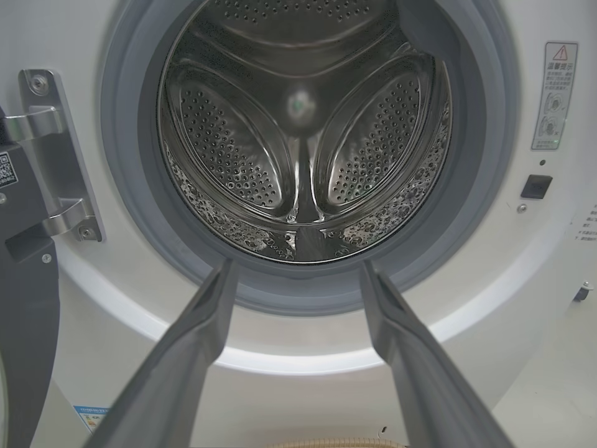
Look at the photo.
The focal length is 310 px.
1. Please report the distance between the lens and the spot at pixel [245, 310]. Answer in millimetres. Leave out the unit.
340
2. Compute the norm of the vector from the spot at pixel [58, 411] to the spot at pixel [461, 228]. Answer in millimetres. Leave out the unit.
612
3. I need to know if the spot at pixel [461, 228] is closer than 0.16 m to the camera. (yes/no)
no
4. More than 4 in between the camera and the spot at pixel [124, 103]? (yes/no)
yes
